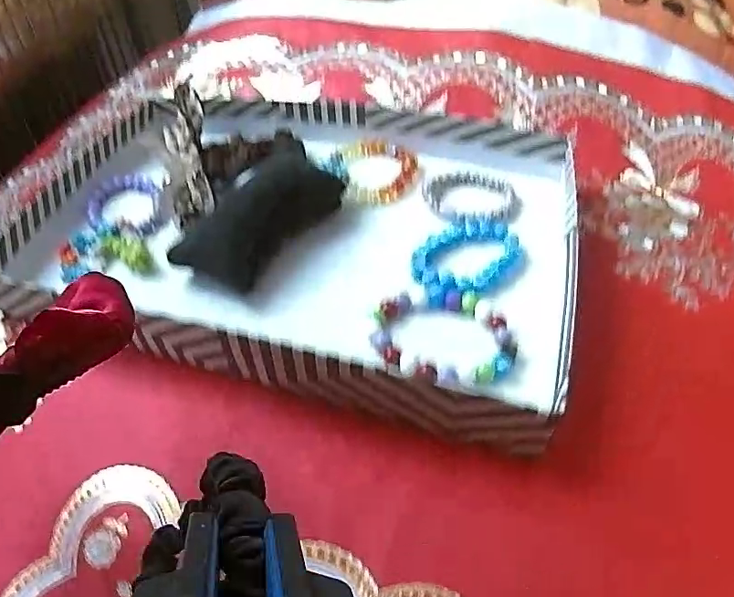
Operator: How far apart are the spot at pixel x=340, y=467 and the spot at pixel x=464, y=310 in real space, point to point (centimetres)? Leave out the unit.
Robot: 10.7
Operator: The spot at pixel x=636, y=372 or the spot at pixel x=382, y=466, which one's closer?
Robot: spot at pixel x=382, y=466
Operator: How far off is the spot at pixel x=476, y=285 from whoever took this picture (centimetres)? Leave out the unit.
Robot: 29.8
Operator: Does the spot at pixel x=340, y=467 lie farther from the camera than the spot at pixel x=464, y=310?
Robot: no
